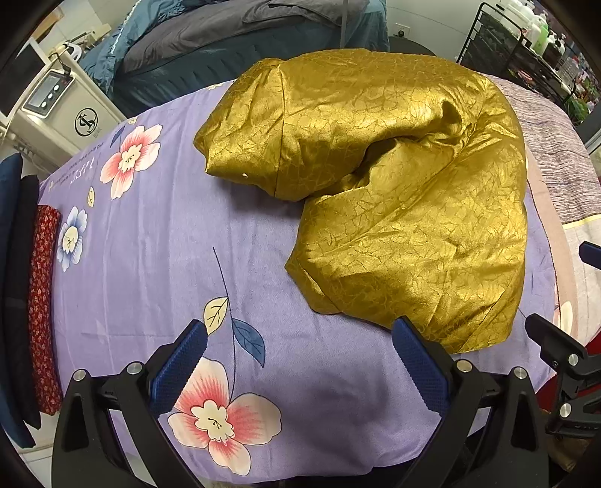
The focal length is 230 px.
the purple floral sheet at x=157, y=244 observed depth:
30 cm.
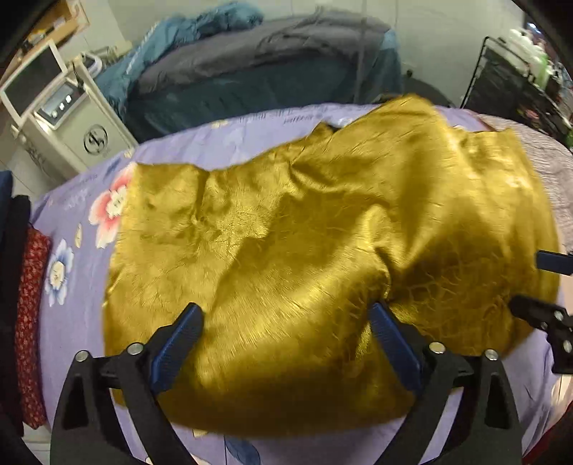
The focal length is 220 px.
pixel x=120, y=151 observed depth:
84 cm.
